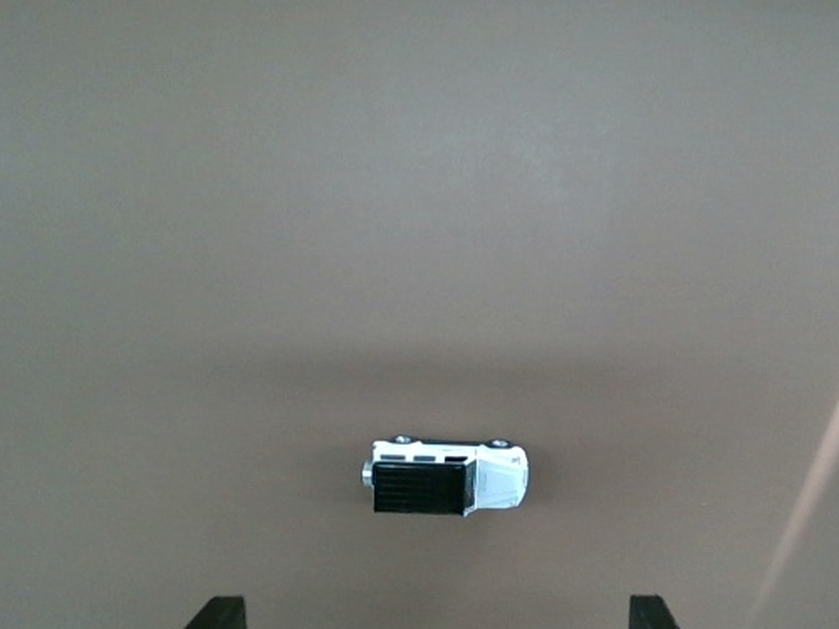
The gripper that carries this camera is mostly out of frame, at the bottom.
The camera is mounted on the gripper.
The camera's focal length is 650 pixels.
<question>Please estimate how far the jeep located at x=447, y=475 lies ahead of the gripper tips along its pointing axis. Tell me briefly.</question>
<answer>Around 33.3 cm forward.</answer>
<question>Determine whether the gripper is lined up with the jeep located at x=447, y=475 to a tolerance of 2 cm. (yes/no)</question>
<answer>no</answer>
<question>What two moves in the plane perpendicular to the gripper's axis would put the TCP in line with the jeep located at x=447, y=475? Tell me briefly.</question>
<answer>The gripper should go 1.6 cm left and 5.4 cm down.</answer>
